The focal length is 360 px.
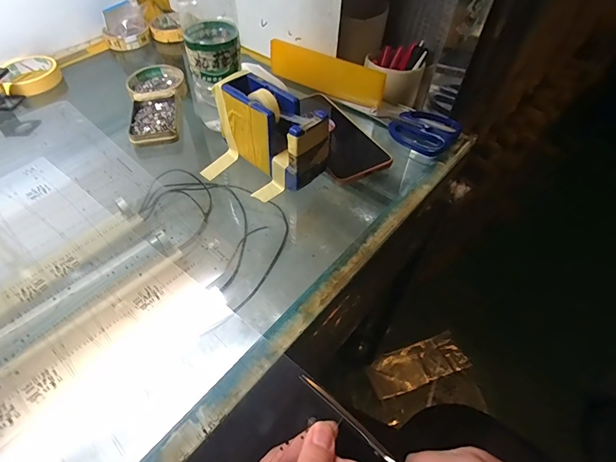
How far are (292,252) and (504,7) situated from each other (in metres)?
0.392

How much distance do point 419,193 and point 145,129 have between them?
348mm

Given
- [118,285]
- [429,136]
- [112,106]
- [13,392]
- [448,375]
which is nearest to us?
[13,392]

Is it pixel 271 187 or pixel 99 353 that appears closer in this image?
pixel 99 353

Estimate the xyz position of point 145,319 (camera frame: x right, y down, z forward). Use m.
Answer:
(-0.138, 0.076, 0.293)

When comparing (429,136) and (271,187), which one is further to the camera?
(429,136)

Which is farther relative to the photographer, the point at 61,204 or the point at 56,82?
the point at 56,82

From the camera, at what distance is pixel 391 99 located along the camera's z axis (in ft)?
1.696

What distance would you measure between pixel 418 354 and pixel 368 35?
88.5 cm

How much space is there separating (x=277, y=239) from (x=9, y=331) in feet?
1.176

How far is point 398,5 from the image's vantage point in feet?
1.785

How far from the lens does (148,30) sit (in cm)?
63.9

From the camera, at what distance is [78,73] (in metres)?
0.642

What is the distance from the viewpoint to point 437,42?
1.687ft

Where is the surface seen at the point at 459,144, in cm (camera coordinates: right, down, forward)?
(18.6, -10.8, 46.3)

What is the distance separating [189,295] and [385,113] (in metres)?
0.353

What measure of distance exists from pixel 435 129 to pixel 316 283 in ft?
0.859

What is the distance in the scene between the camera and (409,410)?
100.3cm

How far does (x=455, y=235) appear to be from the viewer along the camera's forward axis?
3.763ft

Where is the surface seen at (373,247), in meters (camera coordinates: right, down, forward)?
(0.063, 0.016, 0.355)

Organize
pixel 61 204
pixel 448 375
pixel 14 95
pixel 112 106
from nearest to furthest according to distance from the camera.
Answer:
pixel 61 204 → pixel 14 95 → pixel 112 106 → pixel 448 375

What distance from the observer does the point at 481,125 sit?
0.557 m

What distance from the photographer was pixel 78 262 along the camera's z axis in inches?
12.82
